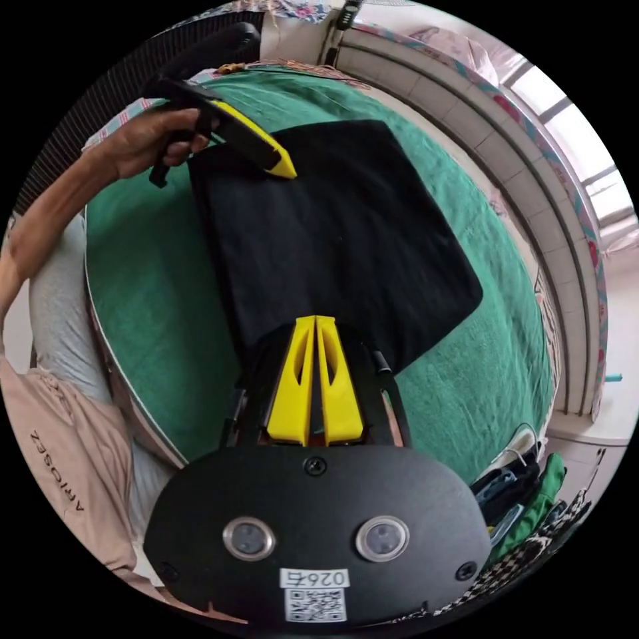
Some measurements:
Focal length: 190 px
Question: From this vantage point, how far off is point 458,456? Answer in centimeters. Roughly is fine.
Answer: Point 458,456 sits about 30 centimeters away.

Question: Has point 482,241 got more than 80 centimeters of space between it and the camera? (yes/no)
Answer: no

Question: Tell me the distance between the camera and point 465,200. Answer in centimeters. Roughly is fine.
Answer: The camera is 35 centimeters from point 465,200.

Question: Checking: how far is point 460,453 from my camera right now? Answer in centimeters. Roughly is fine.
Answer: Estimated at 30 centimeters.

Question: Estimate how far from the lens point 472,333 is. Answer in centimeters. Roughly is fine.
Answer: Around 31 centimeters.

